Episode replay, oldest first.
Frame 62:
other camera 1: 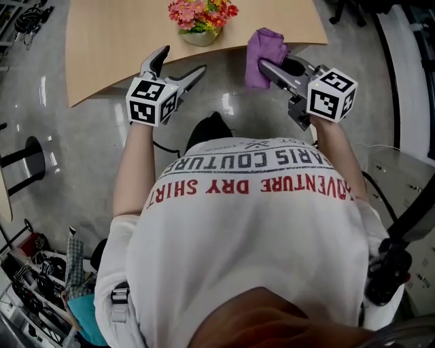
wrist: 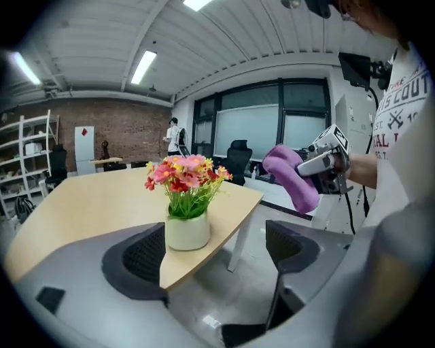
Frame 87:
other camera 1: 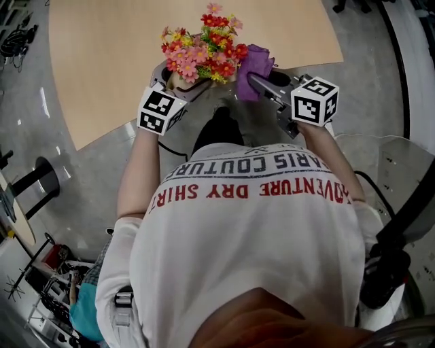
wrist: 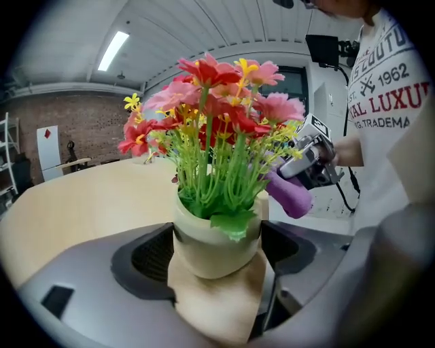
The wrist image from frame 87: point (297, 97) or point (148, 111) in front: point (297, 97)
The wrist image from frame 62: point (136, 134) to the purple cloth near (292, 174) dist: 4.27 metres
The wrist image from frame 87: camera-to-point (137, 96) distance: 2.50 metres
